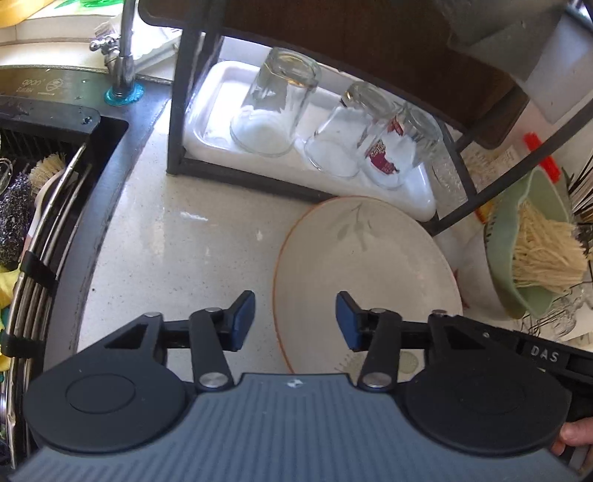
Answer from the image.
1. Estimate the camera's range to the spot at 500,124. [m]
The depth is 0.240 meters.
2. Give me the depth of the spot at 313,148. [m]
0.263 meters, roughly.
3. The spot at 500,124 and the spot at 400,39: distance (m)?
I'd say 0.165 meters.
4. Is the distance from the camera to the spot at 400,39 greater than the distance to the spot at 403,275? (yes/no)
no
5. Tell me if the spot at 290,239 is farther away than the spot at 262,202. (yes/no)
no
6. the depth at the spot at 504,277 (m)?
I'd say 0.196 meters.
